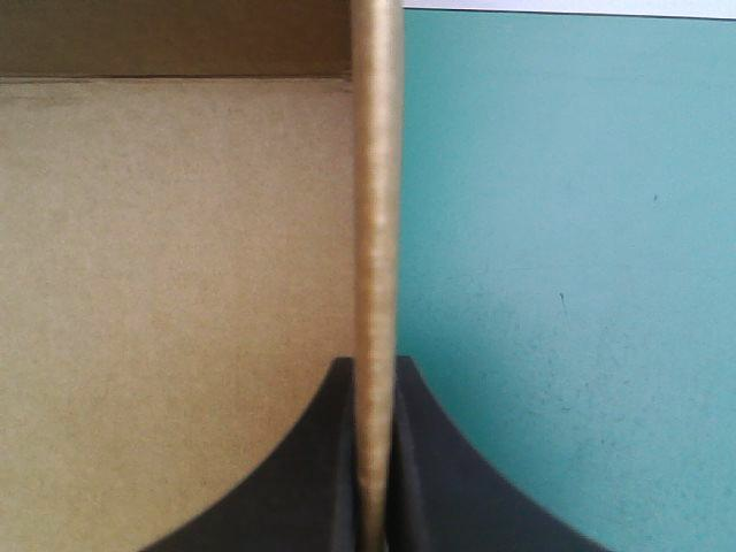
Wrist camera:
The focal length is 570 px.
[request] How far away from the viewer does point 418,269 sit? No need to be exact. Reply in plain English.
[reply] In this image, the depth of point 418,269 is roughly 39 cm.
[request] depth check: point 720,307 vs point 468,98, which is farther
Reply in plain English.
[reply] Checking point 720,307 against point 468,98, the farther from the camera turns out to be point 468,98.
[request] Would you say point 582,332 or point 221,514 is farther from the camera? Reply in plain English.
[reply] Out of point 582,332 and point 221,514, the one further from the camera is point 582,332.
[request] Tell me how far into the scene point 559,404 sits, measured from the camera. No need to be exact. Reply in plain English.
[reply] The distance between the lens and point 559,404 is 34 cm.
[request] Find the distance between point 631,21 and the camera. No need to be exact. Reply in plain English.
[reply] The z-distance from the camera to point 631,21 is 41 cm.
